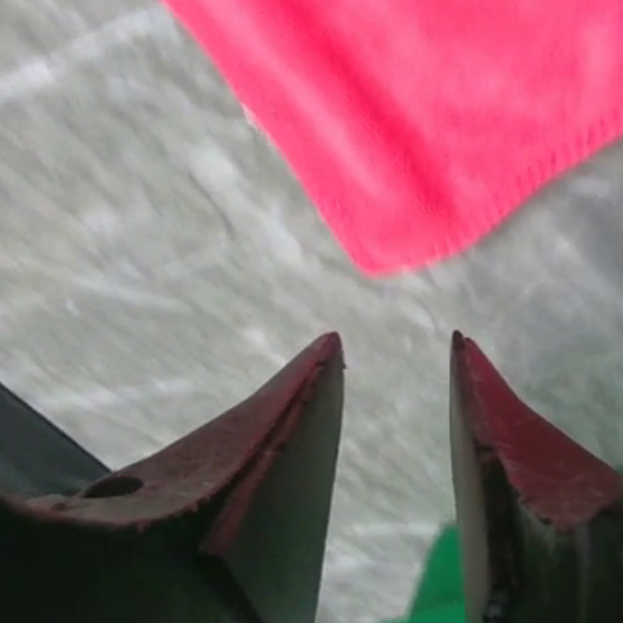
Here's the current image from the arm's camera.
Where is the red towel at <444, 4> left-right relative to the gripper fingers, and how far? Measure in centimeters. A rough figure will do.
right by 1

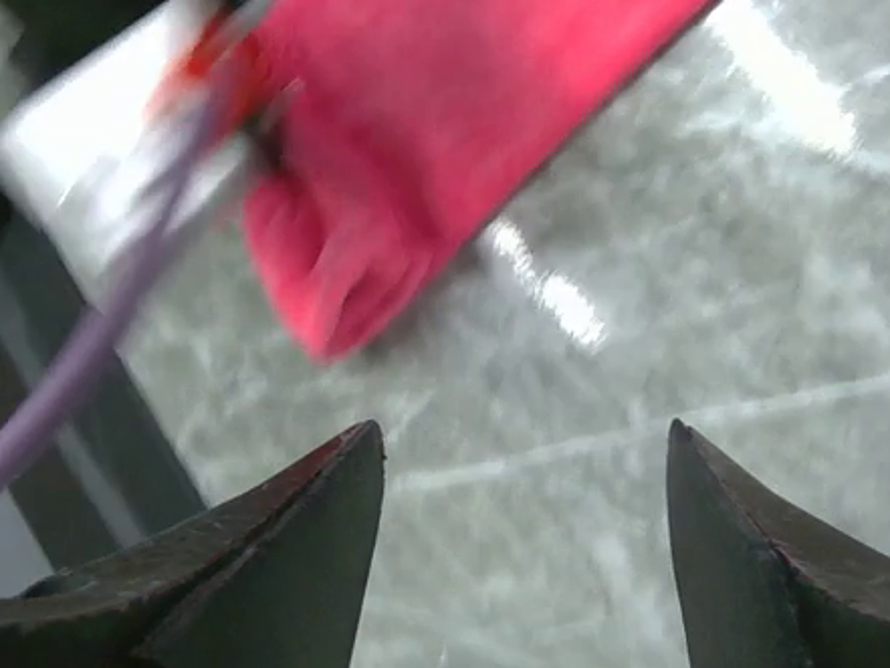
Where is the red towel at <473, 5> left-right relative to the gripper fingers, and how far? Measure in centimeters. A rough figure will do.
left by 3

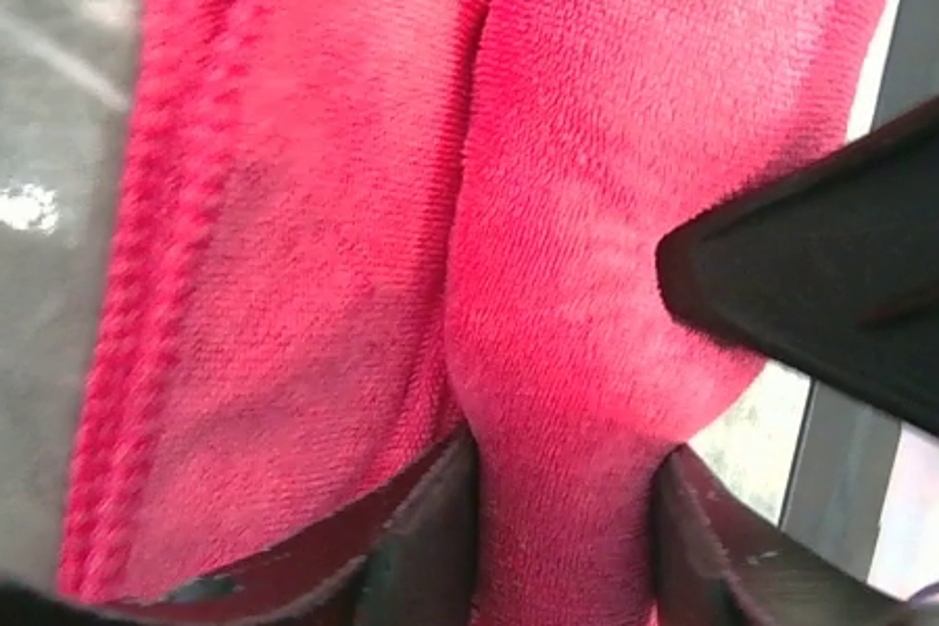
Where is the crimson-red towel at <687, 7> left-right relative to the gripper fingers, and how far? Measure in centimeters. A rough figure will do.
right by 2

